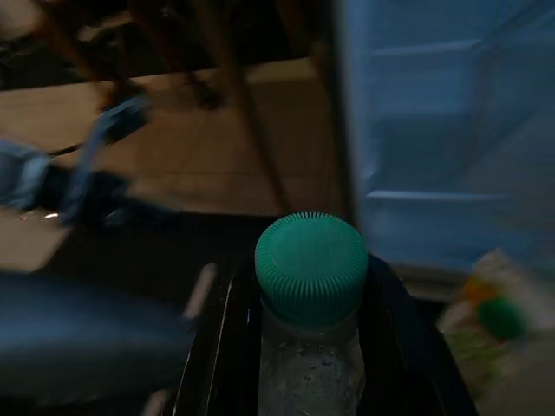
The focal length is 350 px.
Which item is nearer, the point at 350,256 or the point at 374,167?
the point at 350,256

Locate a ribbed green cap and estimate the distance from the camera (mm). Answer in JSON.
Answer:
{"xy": [311, 266], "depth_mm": 79}

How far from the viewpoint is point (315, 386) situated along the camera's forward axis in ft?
0.31

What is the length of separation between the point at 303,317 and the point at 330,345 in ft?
0.05

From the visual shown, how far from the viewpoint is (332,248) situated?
8.3 cm

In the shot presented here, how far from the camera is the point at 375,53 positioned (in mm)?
402

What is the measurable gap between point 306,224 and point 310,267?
0.01 metres

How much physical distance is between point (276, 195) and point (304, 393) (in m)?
0.75

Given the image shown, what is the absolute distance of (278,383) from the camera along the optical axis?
0.10 metres

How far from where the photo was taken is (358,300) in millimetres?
85

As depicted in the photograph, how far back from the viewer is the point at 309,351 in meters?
0.09

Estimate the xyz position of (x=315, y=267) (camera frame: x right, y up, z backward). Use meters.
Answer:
(0.008, -0.014, -0.078)

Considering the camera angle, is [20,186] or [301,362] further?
[20,186]

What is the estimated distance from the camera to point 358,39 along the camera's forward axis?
395 millimetres

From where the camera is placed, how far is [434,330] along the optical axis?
0.240 feet

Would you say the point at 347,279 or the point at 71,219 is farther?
the point at 71,219

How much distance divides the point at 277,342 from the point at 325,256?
2.9cm

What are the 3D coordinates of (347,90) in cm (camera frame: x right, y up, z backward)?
(8.7, 14.0, -43.3)
